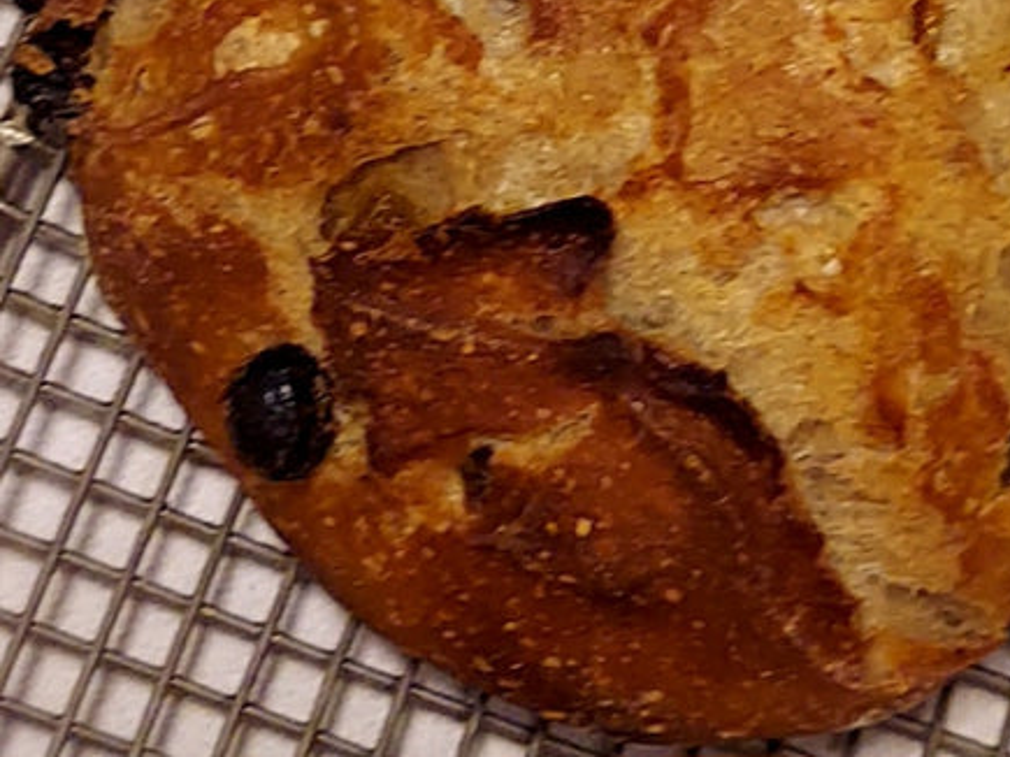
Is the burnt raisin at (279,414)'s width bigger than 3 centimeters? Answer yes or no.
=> No
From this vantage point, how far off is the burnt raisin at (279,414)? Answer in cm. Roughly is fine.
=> 38 centimeters
